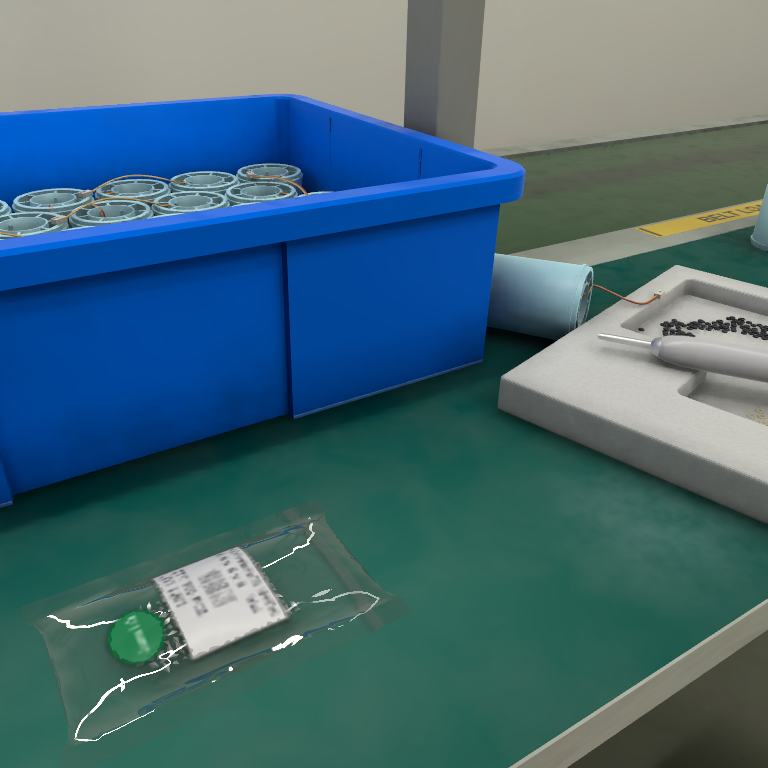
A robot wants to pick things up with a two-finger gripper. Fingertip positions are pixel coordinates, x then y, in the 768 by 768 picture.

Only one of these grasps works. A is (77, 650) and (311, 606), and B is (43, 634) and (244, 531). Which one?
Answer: A

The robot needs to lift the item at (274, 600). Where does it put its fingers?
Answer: [[76, 655], [307, 601]]

